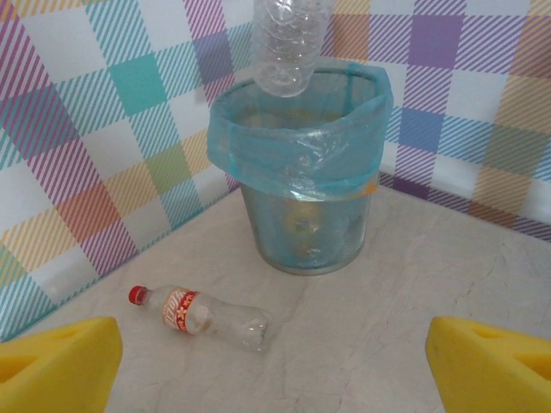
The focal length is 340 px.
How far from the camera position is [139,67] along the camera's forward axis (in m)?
0.588

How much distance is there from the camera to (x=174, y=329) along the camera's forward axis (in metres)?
0.537

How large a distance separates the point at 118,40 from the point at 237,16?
265 mm

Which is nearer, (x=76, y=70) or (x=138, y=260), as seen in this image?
(x=76, y=70)

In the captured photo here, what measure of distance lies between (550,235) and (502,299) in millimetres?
245

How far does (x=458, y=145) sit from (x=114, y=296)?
2.378 feet

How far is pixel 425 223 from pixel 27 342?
68.9 cm

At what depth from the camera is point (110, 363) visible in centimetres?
8.8

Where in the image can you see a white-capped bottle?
(288, 43)

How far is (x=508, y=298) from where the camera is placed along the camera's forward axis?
0.511 m

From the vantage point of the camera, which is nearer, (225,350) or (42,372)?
(42,372)

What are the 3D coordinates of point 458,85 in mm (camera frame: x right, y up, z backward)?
(349, 227, -622)

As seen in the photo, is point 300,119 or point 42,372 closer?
point 42,372

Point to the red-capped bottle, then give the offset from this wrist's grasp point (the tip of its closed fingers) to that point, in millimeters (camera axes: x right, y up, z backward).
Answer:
[200, 314], offset (-105, -123, -405)

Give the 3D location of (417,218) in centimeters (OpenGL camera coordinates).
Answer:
(29.4, -2.1, -67.7)

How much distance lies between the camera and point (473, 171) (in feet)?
2.243

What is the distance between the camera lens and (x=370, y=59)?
712 millimetres

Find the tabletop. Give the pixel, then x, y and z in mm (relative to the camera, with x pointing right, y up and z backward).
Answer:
(387,284), at (194, -127, -557)

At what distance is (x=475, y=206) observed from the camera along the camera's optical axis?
716mm

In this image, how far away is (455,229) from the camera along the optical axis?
25.19 inches
